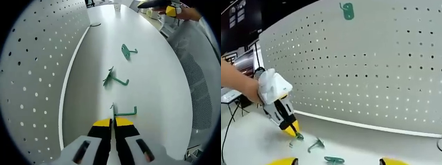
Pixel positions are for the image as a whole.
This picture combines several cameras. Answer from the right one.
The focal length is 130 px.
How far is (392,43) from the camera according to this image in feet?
0.785

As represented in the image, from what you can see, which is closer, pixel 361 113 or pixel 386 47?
pixel 386 47

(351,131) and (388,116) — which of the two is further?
(351,131)

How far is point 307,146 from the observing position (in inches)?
11.67

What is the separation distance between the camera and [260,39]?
19.61 inches

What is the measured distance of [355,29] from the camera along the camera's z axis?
0.273 metres

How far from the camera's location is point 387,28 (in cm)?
23.4

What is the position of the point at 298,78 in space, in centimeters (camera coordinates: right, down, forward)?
(-11.6, -1.5, 43.0)

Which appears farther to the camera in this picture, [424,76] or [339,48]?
[339,48]

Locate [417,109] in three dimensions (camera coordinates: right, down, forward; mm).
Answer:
(203, 56, 244)

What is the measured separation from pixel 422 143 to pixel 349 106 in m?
0.228

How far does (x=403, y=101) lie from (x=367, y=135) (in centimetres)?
13.1

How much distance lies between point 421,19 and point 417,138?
0.286 meters

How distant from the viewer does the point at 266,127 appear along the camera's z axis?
41.2 centimetres

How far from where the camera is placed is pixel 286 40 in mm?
405

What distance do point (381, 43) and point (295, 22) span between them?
268 mm

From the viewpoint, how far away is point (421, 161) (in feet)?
0.578
